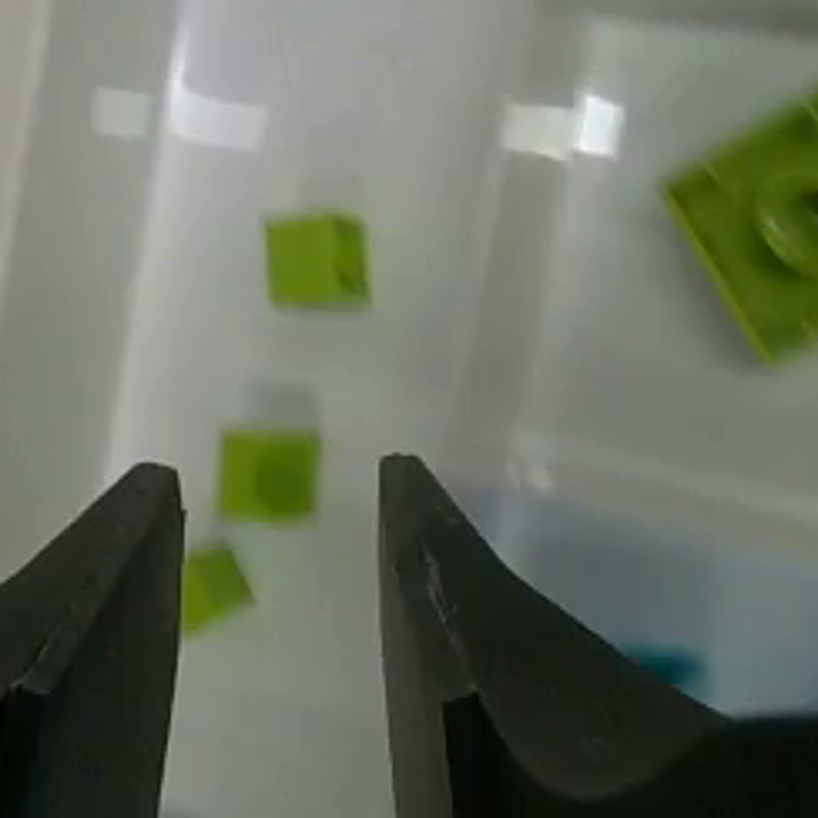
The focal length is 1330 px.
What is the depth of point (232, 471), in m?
0.232
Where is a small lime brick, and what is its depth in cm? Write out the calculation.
Position in the image: (313, 249)
Endpoints: (266, 259), (363, 259)
Apparent size = 363 − 266 = 97 px
Real size ≈ 1.7 cm
Depth = focal length × real size ÷ apparent size = 1330 × 1.7 ÷ 97 = 23.3 cm
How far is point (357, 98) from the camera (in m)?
0.240
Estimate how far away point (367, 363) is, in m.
0.238
